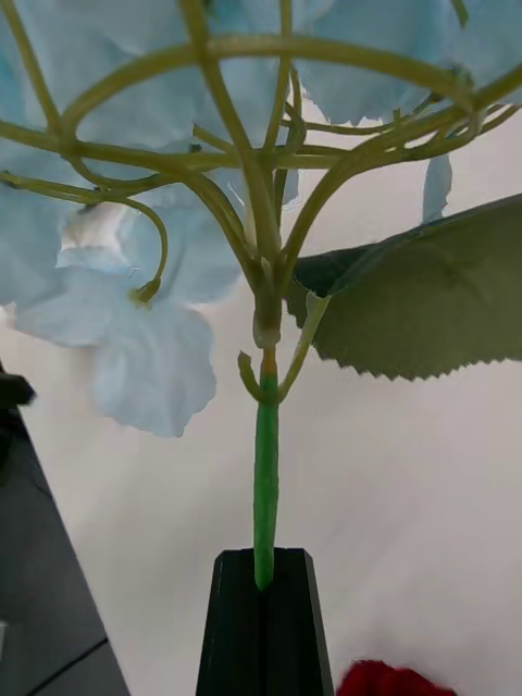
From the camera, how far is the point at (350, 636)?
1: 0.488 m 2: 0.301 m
2
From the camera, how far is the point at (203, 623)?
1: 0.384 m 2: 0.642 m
1
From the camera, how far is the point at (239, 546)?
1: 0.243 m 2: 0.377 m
2
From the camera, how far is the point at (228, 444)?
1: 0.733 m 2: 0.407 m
2
